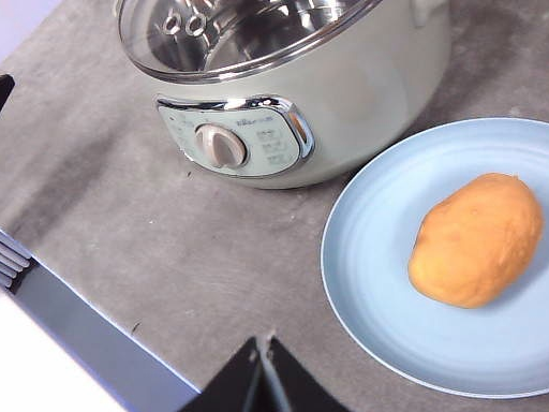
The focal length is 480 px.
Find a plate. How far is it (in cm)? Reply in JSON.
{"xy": [527, 343], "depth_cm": 28.7}
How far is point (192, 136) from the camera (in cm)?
35.7
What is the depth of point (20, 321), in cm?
45.9
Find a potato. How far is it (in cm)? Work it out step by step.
Location: (476, 240)
Edges: (420, 292), (531, 192)
Size in the image = √((531 - 420)² + (292 - 192)²) = 149 px
Real size ≈ 8.6 cm
Depth = focal length × real size / size in the image = 480 × 8.6 / 149 = 27.7 cm
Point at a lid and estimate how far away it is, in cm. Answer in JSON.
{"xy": [246, 29], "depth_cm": 46.9}
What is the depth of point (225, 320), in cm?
37.7
